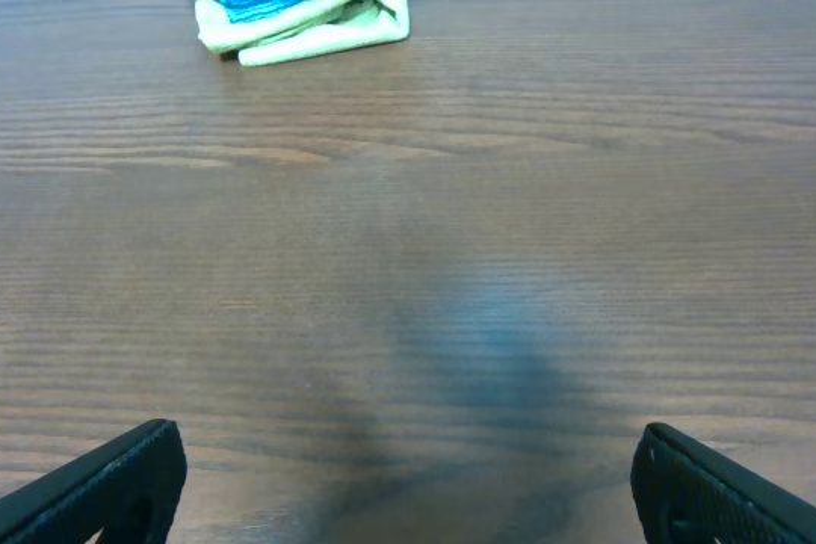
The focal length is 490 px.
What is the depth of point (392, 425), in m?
0.205
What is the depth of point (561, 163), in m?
0.294
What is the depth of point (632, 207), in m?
0.272
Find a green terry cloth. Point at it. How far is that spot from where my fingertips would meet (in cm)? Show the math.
Where the fingertips would meet: at (398, 446), depth ≈ 9.5 cm
Green terry cloth: at (321, 27), depth ≈ 36.4 cm
Forward = object depth - fingertip depth = 36.4 - 9.5 = 26.9 cm
Right of the fingertips ≈ -6.1 cm
Down from the fingertips ≈ -21.6 cm
Distance = sqrt(forward^2 + right^2 + down^2) = sqrt(26.9^2 + (-6.1)^2 + (-21.6)^2) = 35.0 cm
